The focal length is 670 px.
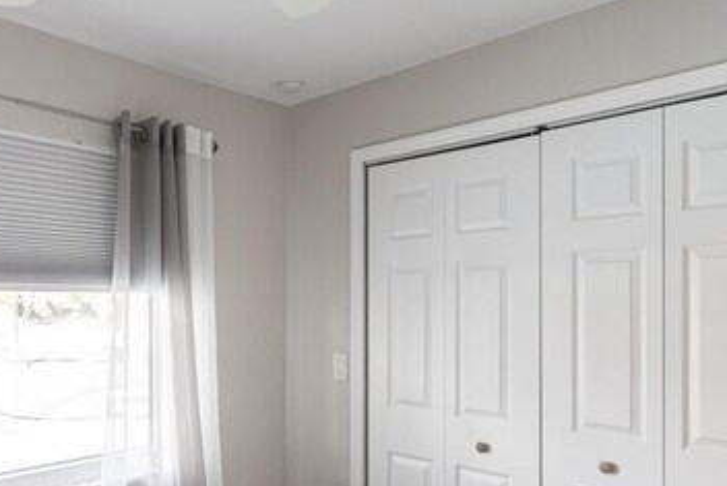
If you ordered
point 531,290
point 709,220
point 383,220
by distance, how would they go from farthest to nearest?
point 383,220
point 531,290
point 709,220

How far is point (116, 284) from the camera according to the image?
2.52 metres

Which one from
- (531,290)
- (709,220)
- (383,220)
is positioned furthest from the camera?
(383,220)

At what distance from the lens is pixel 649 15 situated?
2272 millimetres

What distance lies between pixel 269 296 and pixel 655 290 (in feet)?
5.65

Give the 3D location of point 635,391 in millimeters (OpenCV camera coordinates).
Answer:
(866, 480, 2265)

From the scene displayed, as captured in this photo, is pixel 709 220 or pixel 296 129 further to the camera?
pixel 296 129

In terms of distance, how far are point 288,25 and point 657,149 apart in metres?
1.33

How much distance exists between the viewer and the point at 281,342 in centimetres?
331

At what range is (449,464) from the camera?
2747 millimetres

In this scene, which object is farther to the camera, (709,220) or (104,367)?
(104,367)

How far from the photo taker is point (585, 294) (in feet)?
7.83

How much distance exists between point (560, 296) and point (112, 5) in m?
1.87

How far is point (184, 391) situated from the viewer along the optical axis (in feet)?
8.79

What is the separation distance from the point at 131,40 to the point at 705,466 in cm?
246

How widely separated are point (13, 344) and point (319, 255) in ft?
4.62

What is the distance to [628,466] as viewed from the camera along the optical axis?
89.3 inches

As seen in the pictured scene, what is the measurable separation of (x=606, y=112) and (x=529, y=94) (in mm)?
301

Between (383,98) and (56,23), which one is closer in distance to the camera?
(56,23)

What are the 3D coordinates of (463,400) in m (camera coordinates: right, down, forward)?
(0.39, 0.62, 2.71)

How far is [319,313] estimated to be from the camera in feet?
10.6

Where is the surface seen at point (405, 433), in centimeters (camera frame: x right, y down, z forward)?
(17, 81, 289)

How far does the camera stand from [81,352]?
2594mm
